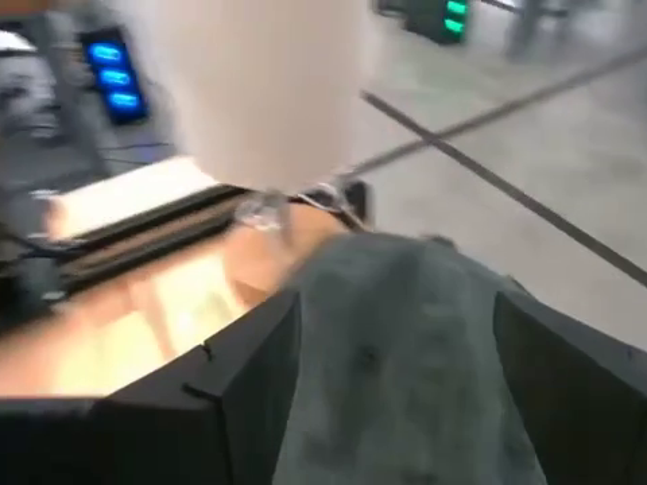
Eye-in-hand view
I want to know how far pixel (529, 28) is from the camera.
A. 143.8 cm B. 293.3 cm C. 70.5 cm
B.
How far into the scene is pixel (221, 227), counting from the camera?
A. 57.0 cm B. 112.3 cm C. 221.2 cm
A.
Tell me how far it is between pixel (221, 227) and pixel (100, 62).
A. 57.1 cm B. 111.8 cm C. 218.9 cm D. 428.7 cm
C.
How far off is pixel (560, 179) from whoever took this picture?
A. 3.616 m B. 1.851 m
B.
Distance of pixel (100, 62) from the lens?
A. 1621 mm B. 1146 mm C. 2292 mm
C.
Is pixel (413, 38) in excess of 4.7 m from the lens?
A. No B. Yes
A.
